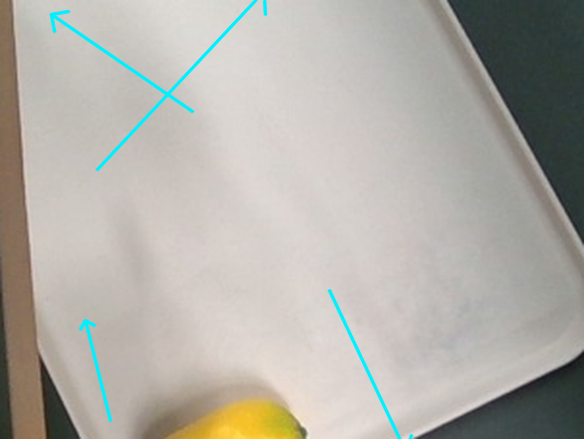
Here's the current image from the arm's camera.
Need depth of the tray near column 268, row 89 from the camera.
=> The depth is 393 millimeters.
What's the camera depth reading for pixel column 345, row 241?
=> That's 383 millimeters.
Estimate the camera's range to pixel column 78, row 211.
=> Somewhere near 396 millimeters.
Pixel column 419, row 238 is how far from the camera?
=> It's 380 millimeters away.
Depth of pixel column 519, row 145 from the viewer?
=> Depth: 374 millimeters.
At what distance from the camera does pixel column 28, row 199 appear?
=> 399 millimeters.
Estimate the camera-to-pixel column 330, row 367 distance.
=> 378 millimeters or so.
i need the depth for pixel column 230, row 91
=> Estimated at 394 millimeters.
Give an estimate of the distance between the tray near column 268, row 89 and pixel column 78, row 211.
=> roughly 121 millimeters
